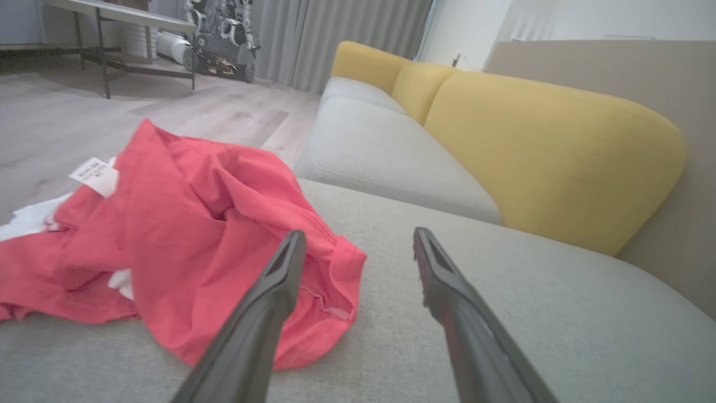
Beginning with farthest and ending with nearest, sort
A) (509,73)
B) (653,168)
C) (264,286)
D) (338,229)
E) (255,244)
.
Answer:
1. (509,73)
2. (653,168)
3. (338,229)
4. (255,244)
5. (264,286)

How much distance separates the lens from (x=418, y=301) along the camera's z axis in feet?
0.90

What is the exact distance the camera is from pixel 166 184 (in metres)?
0.19

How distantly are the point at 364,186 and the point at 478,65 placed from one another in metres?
1.66

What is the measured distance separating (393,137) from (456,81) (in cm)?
66.2

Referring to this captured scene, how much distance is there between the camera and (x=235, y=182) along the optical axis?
7.91 inches

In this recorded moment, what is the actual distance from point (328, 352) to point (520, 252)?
1.199 ft

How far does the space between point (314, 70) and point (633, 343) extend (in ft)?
12.35

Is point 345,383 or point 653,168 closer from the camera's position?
point 345,383

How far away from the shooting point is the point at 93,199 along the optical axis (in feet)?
0.70

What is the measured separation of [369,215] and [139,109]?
1714 mm

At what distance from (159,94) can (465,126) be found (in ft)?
6.31

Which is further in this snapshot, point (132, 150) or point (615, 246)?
point (615, 246)

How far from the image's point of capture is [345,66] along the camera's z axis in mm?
2664

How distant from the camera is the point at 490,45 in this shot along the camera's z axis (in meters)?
1.68

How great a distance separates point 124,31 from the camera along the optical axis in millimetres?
2400

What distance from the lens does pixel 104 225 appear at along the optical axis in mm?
186

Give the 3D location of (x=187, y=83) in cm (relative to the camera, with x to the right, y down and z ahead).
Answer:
(-140.4, -107.4, 221.1)

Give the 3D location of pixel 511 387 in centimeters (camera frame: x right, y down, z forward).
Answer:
(3.0, 3.3, 5.1)

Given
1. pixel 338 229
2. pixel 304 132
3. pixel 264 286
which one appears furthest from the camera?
pixel 304 132

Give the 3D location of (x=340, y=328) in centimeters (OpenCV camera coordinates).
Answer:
(-1.2, 8.2, 19.4)

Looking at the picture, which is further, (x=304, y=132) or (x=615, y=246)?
(x=304, y=132)

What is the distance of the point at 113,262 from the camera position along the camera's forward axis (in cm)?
18.1
